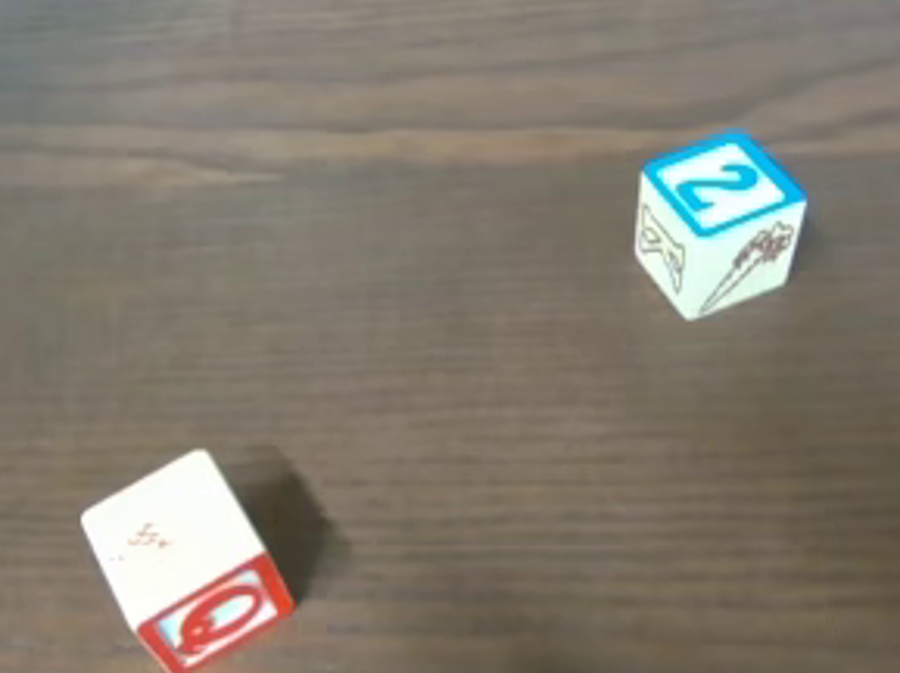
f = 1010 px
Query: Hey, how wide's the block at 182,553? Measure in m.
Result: 0.030 m.
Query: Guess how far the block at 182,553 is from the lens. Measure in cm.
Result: 20.6 cm.
